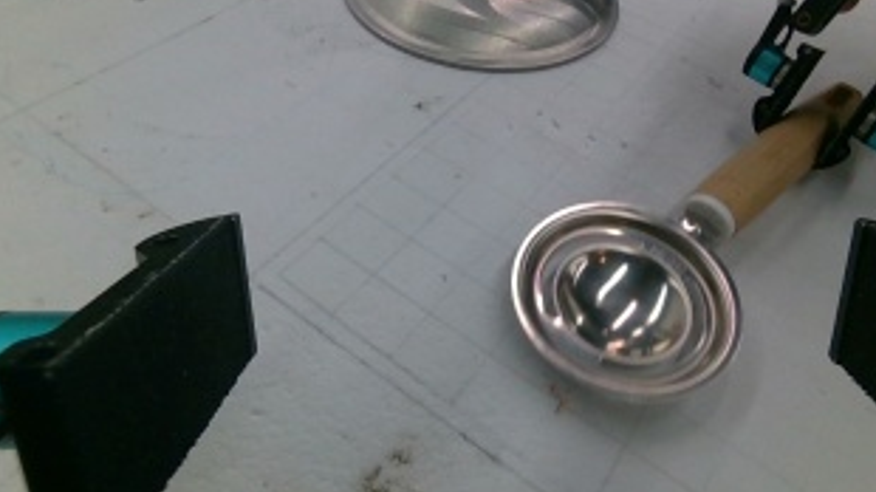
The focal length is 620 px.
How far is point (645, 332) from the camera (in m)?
0.20
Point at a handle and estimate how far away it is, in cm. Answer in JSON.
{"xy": [770, 165], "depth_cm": 23.2}
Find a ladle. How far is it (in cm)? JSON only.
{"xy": [620, 278], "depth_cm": 20.7}
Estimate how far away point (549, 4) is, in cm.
32.4
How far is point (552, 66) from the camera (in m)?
0.29
